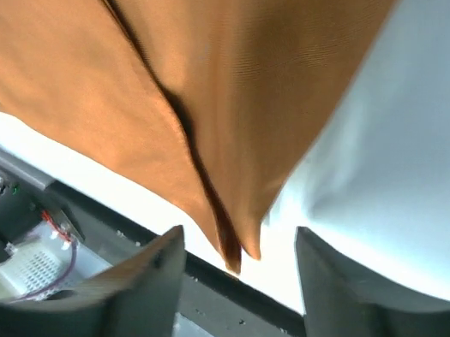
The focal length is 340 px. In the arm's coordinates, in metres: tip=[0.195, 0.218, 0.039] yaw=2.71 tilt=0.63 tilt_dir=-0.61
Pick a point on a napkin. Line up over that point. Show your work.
Napkin: pixel (223, 88)
Spot straight below the gripper: (250, 220)
Gap right in the picture ≈ -0.012 m
Gap up in the picture ≈ 0.060 m
Picture right, in the arm's axes = (cos(yaw), sin(yaw)) = (cos(2.71), sin(2.71)) = (-0.908, 0.418)
Picture up, in the arm's axes = (-sin(yaw), cos(yaw)) = (-0.418, -0.908)
Move = gap right · picture right + gap up · picture up = -0.012 · (-0.908, 0.418) + 0.060 · (-0.418, -0.908) = (-0.014, -0.059) m
New position = tip + move = (0.195, 0.218) + (-0.014, -0.059) = (0.181, 0.159) m
Length of the move = √((-0.014)² + (-0.059)²) = 0.061 m
Lined up already (within 0.02 m)? 0.061 ≥ 0.02, so no
